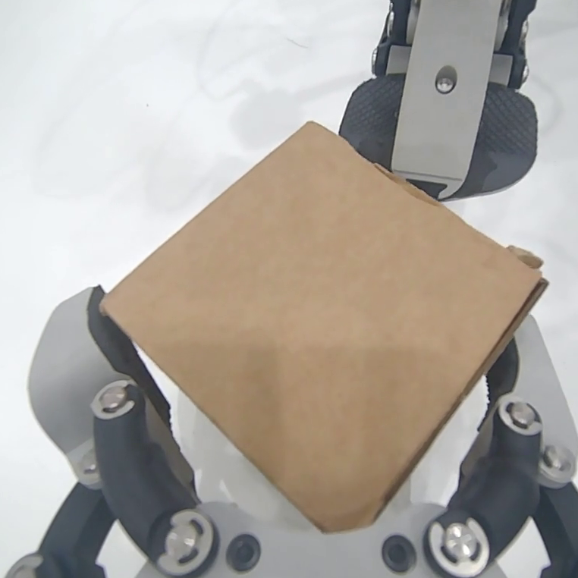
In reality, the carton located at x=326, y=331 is eight centimetres wide.
